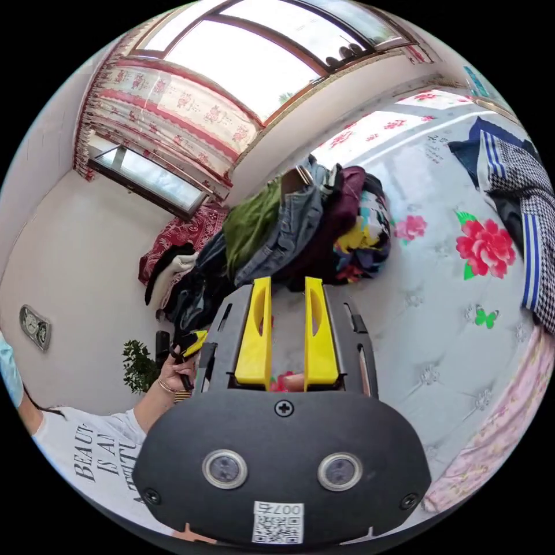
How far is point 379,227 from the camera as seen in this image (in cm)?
23.3

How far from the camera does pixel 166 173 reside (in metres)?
1.382

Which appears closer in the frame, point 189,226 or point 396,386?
point 396,386

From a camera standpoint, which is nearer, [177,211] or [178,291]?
[178,291]

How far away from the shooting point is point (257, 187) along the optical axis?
149.8cm

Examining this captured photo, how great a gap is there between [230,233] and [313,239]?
0.901ft

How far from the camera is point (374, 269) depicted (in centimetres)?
28.2

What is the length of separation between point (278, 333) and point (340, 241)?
1.023 ft

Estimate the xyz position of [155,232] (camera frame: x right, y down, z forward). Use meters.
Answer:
(-1.483, -0.623, 1.598)

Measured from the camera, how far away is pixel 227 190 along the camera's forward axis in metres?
1.494

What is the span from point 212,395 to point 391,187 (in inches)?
23.09

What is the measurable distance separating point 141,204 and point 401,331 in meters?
2.564

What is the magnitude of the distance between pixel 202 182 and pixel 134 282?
4.161 feet

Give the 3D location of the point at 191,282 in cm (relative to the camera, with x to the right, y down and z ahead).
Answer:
(-43.3, -0.1, 75.5)

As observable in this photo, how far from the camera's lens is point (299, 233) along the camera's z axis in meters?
0.280

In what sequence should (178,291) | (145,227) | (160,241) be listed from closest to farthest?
1. (178,291)
2. (160,241)
3. (145,227)

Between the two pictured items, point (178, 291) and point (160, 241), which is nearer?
point (178, 291)

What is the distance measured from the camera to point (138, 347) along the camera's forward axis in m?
0.881

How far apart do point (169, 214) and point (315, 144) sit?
6.247 feet

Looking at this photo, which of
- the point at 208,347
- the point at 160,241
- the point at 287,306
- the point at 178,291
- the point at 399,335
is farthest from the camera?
the point at 160,241

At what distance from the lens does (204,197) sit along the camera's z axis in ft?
5.356

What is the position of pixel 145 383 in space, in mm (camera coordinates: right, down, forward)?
(-928, 711, 783)

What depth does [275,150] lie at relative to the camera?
1.174 meters
